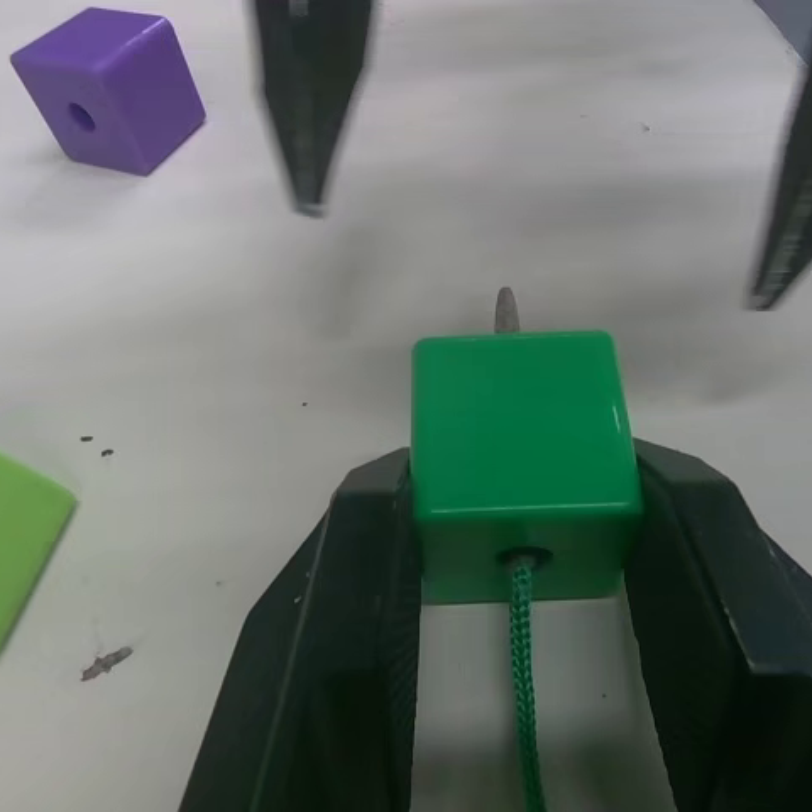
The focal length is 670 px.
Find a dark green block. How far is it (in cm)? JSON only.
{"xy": [518, 447], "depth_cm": 8.1}
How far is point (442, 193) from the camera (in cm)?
15.9
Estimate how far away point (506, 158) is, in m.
0.166
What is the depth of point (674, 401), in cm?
11.7
